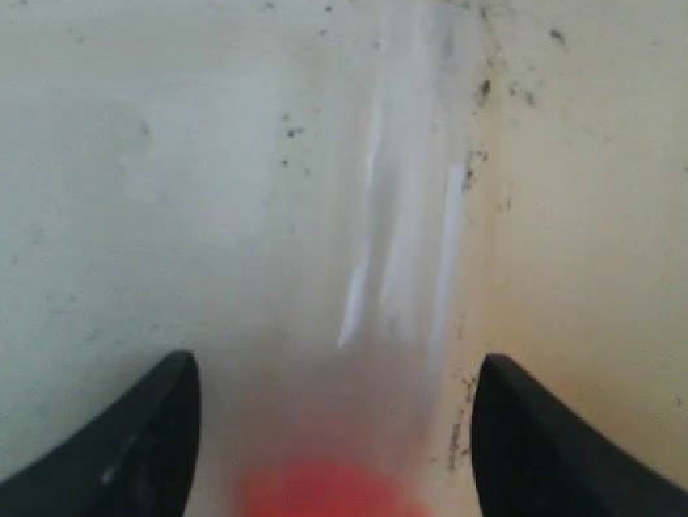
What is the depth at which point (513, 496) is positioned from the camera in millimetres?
101

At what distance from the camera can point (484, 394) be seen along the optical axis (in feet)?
0.373

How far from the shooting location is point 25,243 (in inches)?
4.40

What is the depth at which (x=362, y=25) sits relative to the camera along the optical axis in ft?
0.394

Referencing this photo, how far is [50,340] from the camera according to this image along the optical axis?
11.6 cm

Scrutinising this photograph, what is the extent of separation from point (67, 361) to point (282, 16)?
0.244ft

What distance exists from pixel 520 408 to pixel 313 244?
50 millimetres

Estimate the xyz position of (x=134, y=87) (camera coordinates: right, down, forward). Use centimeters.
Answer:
(-3.7, -3.0, 11.3)

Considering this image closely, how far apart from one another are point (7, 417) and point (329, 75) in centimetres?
8.5

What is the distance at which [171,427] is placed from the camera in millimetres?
101

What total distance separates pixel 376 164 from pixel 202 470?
69 mm

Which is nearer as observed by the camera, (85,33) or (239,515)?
(85,33)

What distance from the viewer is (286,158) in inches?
4.87

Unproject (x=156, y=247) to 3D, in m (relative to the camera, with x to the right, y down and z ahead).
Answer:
(-0.035, -0.002, 0.120)

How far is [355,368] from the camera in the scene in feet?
0.434

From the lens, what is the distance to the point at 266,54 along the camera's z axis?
4.72 inches

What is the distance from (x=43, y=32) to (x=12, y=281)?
1.67 inches

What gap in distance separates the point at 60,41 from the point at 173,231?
0.123ft

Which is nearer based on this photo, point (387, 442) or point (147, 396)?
point (147, 396)

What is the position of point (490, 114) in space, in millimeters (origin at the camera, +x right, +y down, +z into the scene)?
(28, -27, 122)
